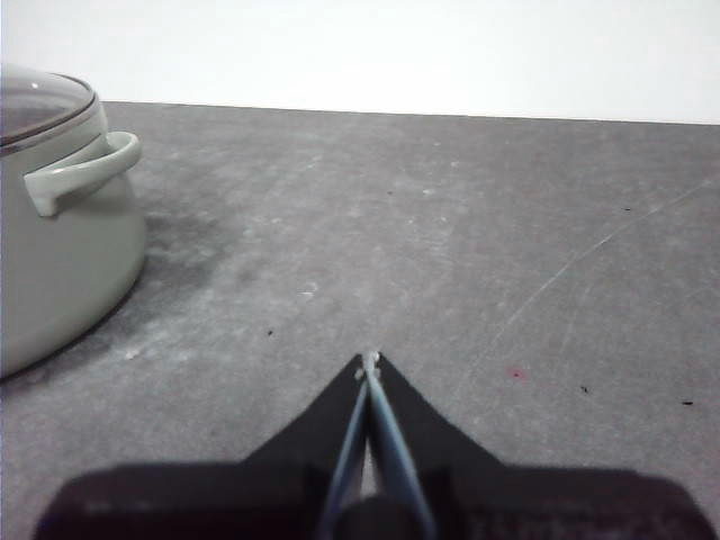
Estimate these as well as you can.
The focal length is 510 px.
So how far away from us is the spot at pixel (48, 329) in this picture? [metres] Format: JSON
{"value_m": 0.295}
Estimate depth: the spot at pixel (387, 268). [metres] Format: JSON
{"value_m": 0.401}
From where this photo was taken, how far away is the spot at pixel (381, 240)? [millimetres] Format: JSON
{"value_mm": 439}
